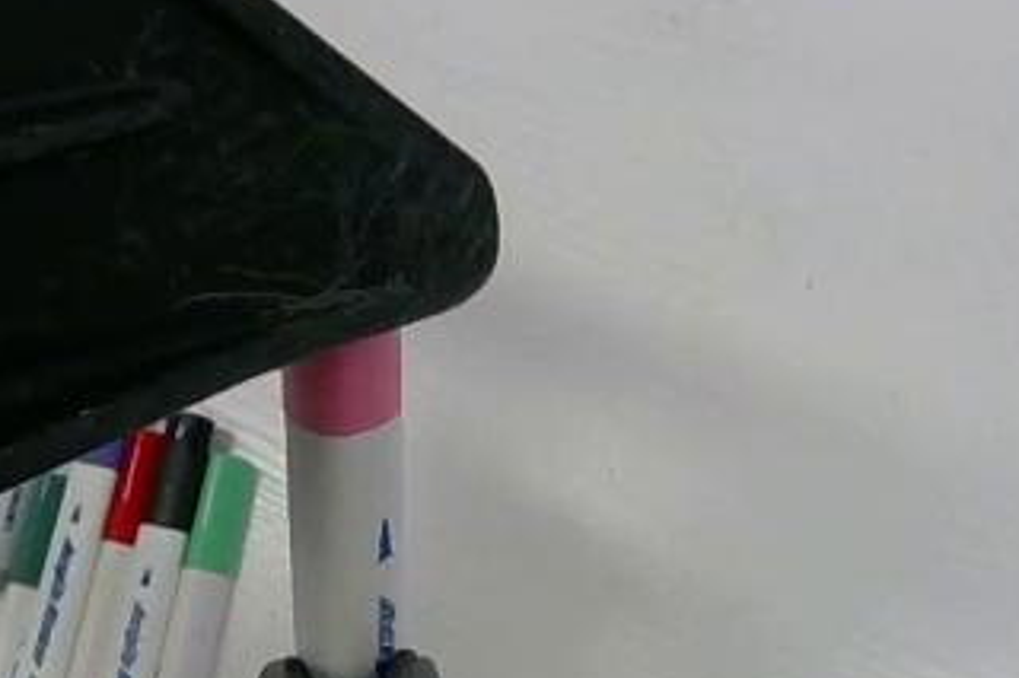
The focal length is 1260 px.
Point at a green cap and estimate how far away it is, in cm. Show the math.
Location: (221, 526)
Opposite edges: (210, 570), (238, 456)
Size in pixels = √((238 - 210)² + (570 - 456)²) = 117 px
Physical size ≈ 3.0 cm
Distance from the camera = focal length · physical size / size in pixels = 1260 · 3.0 / 117 = 32.3 cm
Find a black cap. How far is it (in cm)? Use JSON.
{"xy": [179, 479], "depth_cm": 31.6}
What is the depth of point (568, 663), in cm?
30.0
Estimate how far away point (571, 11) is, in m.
0.326
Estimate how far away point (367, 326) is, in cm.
11.8
